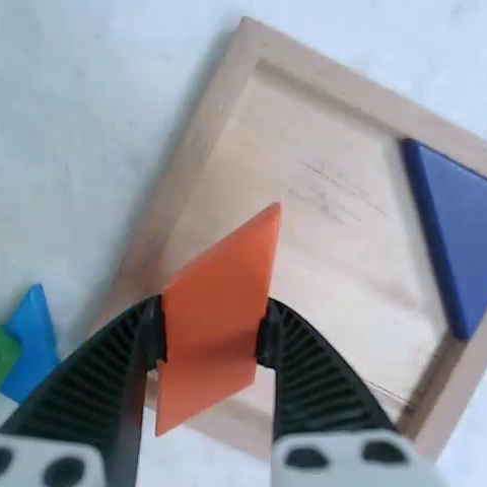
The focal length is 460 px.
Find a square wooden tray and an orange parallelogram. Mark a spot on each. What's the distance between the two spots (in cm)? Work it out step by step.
Square wooden tray: at (291, 129), depth ≈ 15.2 cm
Orange parallelogram: at (214, 299), depth ≈ 11.8 cm
Gap across the image ≈ 5.8 cm
Depth gap = 15.2 − 11.8 = 3.4 cm
Straight-line distance = √(gap across the image² + depth gap²) = √(5.8² + 3.4²) = 6.7 cm
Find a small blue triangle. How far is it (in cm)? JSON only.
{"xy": [476, 222], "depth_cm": 15.2}
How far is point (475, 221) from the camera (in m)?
0.152
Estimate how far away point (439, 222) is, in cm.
15.1
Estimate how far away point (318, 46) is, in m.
0.151
